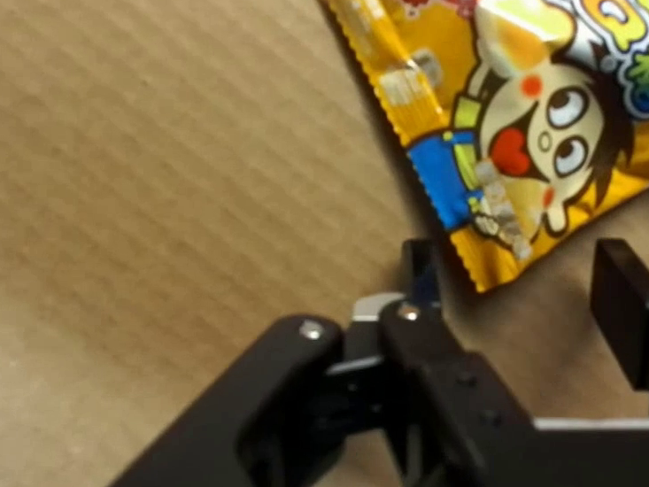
Find which of the QQ candy packet located at [583, 60] and pixel [181, 319] lies farther from the camera.
(A) the QQ candy packet located at [583, 60]
(B) pixel [181, 319]
(B)
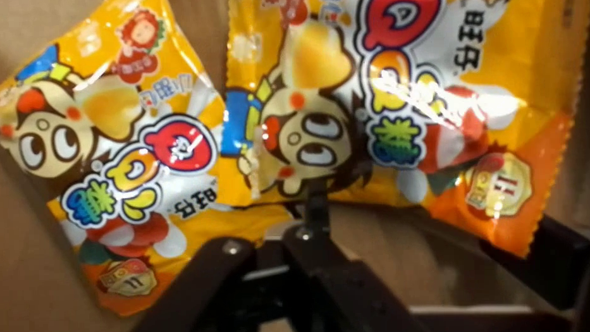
Find which of pixel [415, 268] and pixel [422, 326] lies farther from the camera.
(A) pixel [422, 326]
(B) pixel [415, 268]
(B)
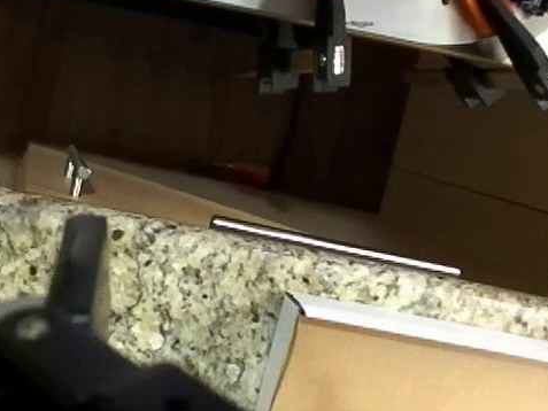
Find which of pixel [538, 239] and pixel [182, 161] lies farther from the camera.
(A) pixel [182, 161]
(B) pixel [538, 239]
(A)
